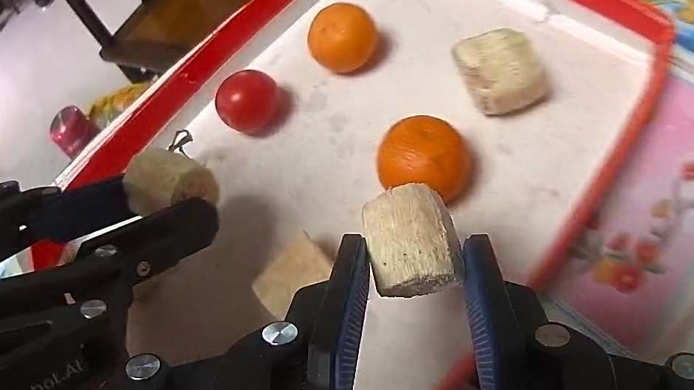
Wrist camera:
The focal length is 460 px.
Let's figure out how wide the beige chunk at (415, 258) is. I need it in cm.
2.3 cm
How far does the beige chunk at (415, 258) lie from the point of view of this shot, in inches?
4.2 in
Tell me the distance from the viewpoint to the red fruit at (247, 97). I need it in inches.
8.0 in
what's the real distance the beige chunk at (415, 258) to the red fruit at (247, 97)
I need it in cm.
13.1 cm
